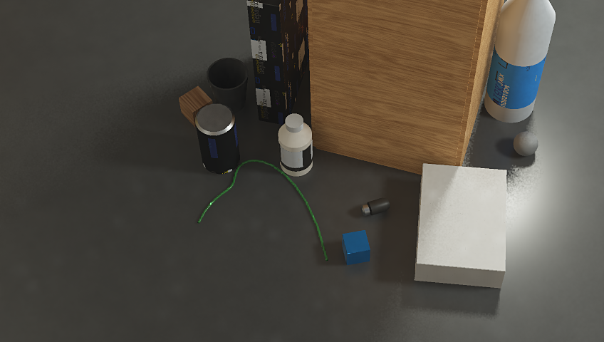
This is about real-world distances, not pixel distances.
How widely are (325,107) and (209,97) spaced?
23.8cm

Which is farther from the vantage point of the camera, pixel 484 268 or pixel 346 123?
pixel 346 123

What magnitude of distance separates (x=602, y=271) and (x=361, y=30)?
559 mm

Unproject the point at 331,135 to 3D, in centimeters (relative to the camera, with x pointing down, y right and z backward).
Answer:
(-6.0, 5.1, -181.8)

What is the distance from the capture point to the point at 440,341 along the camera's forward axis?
5.421 ft

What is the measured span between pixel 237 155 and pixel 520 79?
495 millimetres

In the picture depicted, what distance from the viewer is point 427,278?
1.704 metres

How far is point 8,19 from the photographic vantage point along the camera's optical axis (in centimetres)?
205.6

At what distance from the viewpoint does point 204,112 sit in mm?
1762

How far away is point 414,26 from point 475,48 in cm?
9.3

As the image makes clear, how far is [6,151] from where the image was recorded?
6.166 feet

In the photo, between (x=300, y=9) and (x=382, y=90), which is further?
(x=300, y=9)

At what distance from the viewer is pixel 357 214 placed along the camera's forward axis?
5.862ft

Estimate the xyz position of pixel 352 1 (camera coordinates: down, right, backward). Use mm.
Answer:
(-244, 73, -1529)

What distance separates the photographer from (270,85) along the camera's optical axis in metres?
1.808

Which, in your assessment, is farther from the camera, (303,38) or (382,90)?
(303,38)

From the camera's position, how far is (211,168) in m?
1.825
